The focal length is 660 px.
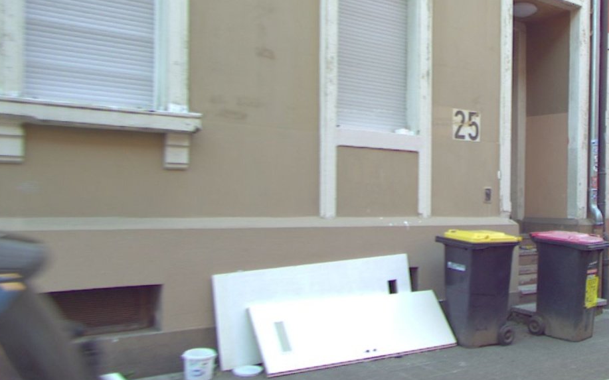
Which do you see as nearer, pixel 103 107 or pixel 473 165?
pixel 103 107

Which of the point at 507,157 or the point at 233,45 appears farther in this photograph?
the point at 507,157

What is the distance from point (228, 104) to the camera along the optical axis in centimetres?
568

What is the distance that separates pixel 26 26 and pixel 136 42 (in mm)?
742

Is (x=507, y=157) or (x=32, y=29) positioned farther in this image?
(x=507, y=157)

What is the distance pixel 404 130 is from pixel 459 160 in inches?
31.4

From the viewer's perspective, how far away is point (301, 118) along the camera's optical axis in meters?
6.00

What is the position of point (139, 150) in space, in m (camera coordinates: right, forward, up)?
(-1.22, 5.31, 0.29)

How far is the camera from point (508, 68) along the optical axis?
890cm

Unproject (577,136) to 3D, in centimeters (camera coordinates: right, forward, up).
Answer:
(352, 809, 67)

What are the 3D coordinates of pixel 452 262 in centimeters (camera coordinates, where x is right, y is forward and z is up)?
(143, 622, -68)

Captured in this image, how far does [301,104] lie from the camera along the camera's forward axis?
6028 mm

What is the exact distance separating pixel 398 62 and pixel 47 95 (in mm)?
3284

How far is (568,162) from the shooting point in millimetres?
8203

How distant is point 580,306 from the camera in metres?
6.28

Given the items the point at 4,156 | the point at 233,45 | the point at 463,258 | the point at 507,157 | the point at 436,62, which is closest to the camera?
the point at 4,156

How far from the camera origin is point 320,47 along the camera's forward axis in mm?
6124

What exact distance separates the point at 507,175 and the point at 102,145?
4334 mm

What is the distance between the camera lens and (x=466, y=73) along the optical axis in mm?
7013

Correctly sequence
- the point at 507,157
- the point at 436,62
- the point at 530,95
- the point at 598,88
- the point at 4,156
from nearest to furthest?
the point at 4,156
the point at 436,62
the point at 507,157
the point at 598,88
the point at 530,95

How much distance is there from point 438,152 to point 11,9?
3933 millimetres

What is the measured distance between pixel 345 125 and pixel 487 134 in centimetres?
190

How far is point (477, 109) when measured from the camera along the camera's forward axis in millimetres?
7052
